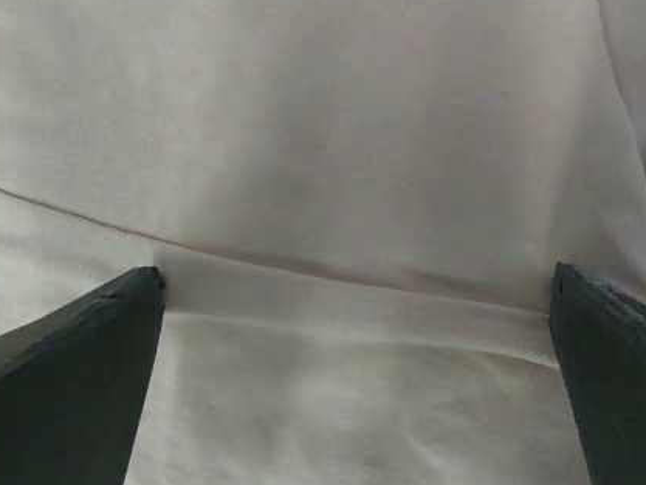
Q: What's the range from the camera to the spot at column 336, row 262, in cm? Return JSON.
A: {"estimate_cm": 15.0}
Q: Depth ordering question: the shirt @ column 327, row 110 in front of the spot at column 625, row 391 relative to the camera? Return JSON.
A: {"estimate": false}
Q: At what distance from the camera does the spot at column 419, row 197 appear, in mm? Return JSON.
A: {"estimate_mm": 145}
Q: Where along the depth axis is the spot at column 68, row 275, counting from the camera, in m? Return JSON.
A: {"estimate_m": 0.158}
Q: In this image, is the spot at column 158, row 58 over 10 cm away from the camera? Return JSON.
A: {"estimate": true}
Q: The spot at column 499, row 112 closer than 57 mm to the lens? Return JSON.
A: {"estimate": false}
